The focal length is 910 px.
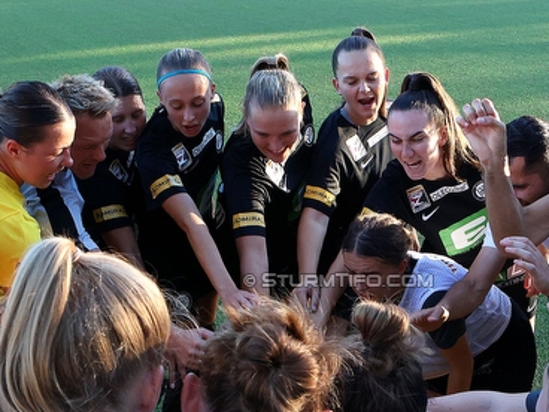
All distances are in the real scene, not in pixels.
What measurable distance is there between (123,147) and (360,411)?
3.15 m

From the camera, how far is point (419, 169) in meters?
4.30

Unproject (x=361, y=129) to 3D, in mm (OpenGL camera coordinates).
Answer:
(458, 394, -4758)

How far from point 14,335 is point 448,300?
96.2 inches

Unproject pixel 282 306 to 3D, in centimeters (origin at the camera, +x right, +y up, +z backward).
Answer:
(2, -23, -203)

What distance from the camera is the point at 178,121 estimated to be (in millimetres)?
4767

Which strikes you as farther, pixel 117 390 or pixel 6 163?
pixel 6 163

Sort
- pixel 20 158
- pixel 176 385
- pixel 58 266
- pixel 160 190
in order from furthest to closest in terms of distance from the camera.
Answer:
pixel 160 190, pixel 20 158, pixel 176 385, pixel 58 266

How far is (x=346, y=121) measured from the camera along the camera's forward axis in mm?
4755

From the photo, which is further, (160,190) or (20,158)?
(160,190)

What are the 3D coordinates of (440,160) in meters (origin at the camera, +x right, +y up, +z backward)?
(0.80, 0.21, -4.34)

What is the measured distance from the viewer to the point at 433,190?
14.4 ft

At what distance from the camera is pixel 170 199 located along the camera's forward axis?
463 centimetres

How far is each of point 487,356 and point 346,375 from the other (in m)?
2.35

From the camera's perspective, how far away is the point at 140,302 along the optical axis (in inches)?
72.8

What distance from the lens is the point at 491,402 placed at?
2.98 m

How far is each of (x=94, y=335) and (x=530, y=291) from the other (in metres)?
2.72

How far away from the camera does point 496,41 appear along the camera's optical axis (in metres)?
14.6

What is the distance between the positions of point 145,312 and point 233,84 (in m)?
9.88

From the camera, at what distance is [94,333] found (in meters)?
1.77

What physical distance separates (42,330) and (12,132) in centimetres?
216

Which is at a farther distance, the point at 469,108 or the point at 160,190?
the point at 160,190

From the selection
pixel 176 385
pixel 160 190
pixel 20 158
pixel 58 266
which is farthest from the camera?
pixel 160 190
